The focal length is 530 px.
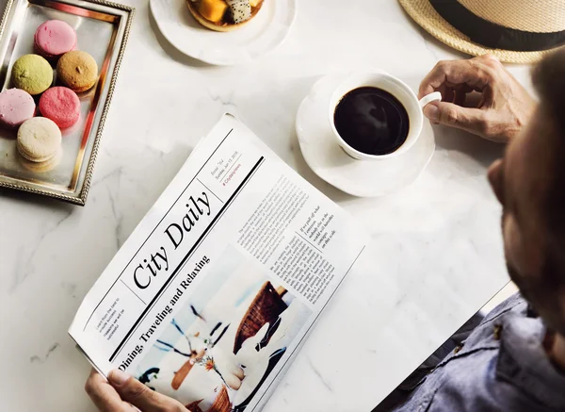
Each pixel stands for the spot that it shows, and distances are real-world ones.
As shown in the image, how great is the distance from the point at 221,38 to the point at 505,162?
425mm

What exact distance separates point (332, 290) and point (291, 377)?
0.11 m

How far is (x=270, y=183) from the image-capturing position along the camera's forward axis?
2.14ft

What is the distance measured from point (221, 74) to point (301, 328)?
13.5 inches

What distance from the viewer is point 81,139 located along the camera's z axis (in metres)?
0.64

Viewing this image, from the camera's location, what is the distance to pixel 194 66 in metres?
0.70

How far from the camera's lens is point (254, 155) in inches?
25.7

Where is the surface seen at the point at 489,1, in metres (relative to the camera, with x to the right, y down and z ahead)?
(0.26, -0.26, 0.66)

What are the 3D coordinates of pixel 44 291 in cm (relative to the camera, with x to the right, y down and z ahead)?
(-28, 10, 61)

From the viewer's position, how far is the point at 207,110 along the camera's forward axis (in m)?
0.69

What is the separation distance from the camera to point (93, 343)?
58 centimetres

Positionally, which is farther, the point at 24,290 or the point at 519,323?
the point at 24,290

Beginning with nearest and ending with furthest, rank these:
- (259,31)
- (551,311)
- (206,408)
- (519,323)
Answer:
(551,311)
(519,323)
(206,408)
(259,31)

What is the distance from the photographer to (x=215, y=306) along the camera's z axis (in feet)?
2.02

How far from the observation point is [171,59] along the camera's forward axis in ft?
2.28

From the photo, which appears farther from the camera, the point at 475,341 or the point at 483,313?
the point at 483,313

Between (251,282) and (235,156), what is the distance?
153 mm

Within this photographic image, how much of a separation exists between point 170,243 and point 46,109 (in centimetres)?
22

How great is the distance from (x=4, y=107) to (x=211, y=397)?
1.34 feet

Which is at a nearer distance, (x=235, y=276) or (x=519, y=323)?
(x=519, y=323)

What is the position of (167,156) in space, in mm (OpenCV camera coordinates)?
(-146, -62, 668)

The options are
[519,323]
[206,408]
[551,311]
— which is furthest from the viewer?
[206,408]

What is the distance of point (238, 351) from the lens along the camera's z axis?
61cm
